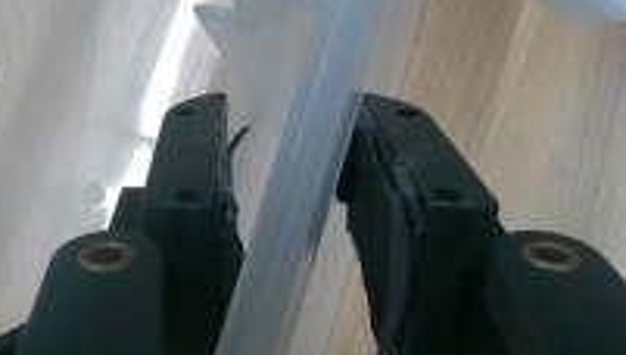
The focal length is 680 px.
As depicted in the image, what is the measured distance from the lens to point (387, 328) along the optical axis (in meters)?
0.087

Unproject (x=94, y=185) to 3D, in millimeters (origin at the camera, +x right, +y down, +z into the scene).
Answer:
(-60, 2, 179)

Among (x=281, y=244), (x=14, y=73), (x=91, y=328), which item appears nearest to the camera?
(x=91, y=328)

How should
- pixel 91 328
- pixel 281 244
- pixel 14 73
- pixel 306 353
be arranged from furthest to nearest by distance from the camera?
pixel 14 73 → pixel 306 353 → pixel 281 244 → pixel 91 328

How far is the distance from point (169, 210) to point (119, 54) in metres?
0.119

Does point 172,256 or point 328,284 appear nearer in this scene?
point 172,256

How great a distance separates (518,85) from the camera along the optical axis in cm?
17.2

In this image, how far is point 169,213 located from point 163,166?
11mm

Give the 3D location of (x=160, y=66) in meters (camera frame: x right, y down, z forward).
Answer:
(-0.043, -0.031, 0.185)

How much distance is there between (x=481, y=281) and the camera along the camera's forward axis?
8.3 centimetres

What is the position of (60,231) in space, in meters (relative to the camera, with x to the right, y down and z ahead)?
(-0.069, 0.015, 0.177)

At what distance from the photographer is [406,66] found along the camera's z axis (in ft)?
0.579

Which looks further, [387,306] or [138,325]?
[387,306]

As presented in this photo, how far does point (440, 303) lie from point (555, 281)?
1.4cm

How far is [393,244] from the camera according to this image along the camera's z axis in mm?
84

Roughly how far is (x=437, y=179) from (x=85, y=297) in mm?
44

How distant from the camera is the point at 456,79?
0.571ft

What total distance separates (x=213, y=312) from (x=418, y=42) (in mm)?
115

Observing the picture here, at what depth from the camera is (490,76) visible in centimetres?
17.3

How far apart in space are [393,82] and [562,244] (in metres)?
0.101

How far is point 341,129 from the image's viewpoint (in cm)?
8.8

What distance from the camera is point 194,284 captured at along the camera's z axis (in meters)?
0.082

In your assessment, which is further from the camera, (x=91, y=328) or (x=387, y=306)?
(x=387, y=306)
